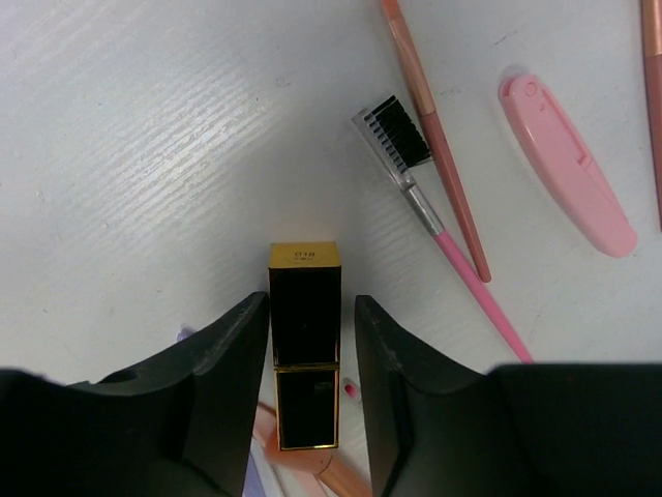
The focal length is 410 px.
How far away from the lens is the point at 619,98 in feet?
0.432

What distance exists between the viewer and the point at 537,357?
16.9 centimetres

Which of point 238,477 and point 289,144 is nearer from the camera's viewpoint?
point 238,477

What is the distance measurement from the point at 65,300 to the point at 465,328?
0.150 metres

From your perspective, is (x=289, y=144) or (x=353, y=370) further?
(x=353, y=370)

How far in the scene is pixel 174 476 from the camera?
65mm

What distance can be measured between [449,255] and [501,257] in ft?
0.067

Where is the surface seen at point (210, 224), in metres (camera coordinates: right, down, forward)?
(-0.039, -0.010, 0.136)

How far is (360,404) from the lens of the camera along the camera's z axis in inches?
6.69

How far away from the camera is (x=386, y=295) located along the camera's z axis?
0.498 feet

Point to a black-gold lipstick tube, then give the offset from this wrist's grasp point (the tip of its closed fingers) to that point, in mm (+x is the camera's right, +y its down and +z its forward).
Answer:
(304, 352), offset (-2, 15, -16)

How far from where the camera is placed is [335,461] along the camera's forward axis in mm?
175

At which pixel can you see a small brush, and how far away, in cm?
(398,135), 12.8 cm

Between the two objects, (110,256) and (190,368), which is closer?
(190,368)

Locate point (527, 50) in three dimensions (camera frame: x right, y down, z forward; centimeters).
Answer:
(6.2, -6.3, 12.4)

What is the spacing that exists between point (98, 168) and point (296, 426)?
109 millimetres

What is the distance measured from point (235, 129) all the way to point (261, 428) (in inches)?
4.61

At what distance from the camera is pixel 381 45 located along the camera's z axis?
0.394 ft

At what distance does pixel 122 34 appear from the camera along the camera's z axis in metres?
0.114
